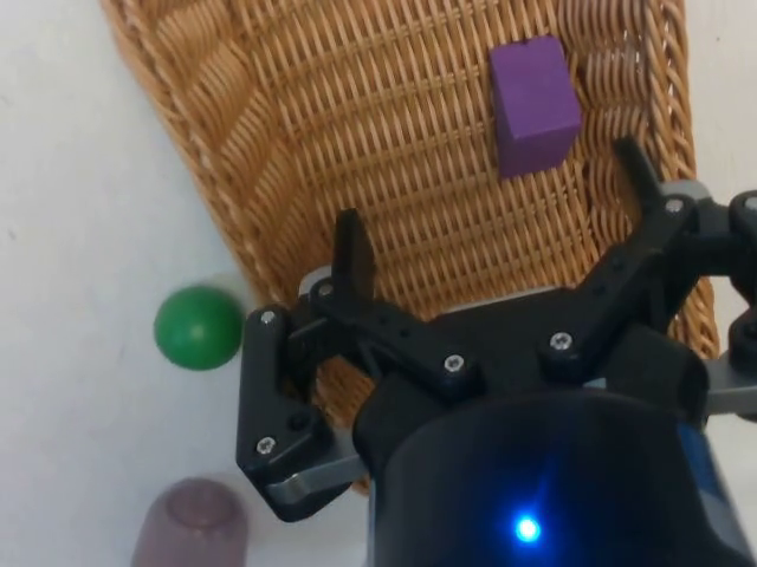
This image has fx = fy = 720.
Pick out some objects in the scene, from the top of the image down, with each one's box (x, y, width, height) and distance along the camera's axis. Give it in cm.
- brown wicker basket: [103, 0, 591, 317], 32.2 cm
- purple block: [490, 37, 91, 141], 30.0 cm
- green ball: [154, 286, 90, 85], 35.1 cm

